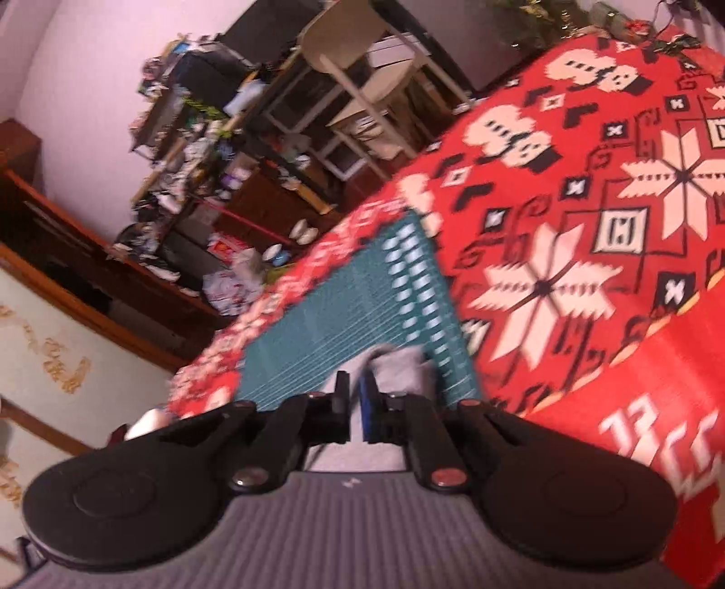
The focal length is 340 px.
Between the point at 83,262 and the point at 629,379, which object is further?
the point at 83,262

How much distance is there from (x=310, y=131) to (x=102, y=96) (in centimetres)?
155.0

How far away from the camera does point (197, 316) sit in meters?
2.549

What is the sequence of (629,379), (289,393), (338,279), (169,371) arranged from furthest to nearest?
1. (169,371)
2. (338,279)
3. (289,393)
4. (629,379)

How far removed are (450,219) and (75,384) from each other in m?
1.966

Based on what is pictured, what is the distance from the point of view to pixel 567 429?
0.126 metres

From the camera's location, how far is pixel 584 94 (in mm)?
205

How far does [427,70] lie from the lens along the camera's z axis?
128.2 cm

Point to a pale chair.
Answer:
[363, 59]

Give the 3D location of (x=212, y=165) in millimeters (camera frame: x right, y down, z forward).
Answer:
(-772, -743, 1680)

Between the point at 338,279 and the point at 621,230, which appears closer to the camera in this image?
the point at 621,230

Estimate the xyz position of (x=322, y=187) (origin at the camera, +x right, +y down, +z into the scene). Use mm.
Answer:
(-146, -580, 1717)

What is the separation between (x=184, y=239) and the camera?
94.89 inches

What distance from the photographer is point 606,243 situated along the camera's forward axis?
15.0 cm

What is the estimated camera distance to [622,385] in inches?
4.47

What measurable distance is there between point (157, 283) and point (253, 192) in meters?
1.108

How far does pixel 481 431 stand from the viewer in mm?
69

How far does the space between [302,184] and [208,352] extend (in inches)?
50.34

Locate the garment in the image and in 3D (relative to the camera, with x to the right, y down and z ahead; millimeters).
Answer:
(403, 367), at (27, 35, 166)
